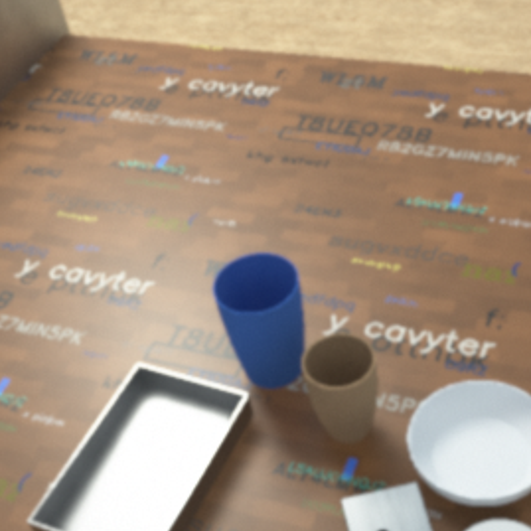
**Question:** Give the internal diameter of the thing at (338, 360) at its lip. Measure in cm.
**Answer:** 5

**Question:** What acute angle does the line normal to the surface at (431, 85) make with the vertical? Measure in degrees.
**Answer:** 0

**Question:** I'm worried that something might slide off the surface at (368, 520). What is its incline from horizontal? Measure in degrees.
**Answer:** 1

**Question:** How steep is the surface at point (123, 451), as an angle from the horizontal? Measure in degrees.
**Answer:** 0

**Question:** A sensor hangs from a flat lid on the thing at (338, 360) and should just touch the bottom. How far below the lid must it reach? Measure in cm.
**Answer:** 7

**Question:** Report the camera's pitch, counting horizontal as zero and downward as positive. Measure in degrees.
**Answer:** 42

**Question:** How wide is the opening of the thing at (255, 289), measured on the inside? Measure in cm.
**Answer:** 6

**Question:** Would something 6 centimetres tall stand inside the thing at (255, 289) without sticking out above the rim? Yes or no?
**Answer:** yes

